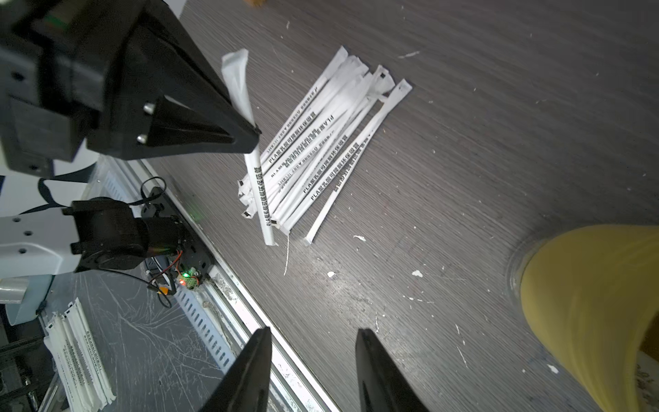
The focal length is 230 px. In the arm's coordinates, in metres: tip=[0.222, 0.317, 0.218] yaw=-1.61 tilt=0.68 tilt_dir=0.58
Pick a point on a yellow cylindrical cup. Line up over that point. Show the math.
Yellow cylindrical cup: pixel (588, 302)
Spot straight below the gripper: (389, 265)
Offset right in the picture ≈ 0.125 m
Offset up in the picture ≈ 0.005 m (as if seen from straight overhead; perspective puts the point's pixel below the landing spot)
Picture right, in the arm's axes = (cos(yaw), sin(yaw)) = (cos(-1.61), sin(-1.61)) = (-0.039, -0.999)
Picture up, in the arm's axes = (-sin(yaw), cos(yaw)) = (0.999, -0.039)
Move = offset right · picture right + offset up · picture up = 0.125 · (-0.039, -0.999) + 0.005 · (0.999, -0.039) = (0.000, -0.125) m
New position = tip + move = (0.222, 0.317) + (0.000, -0.125) = (0.222, 0.192) m
Length of the move = √(0.000² + (-0.125)²) = 0.125 m
Already lined up (within 0.02 m)? 0.125 ≥ 0.02, so no
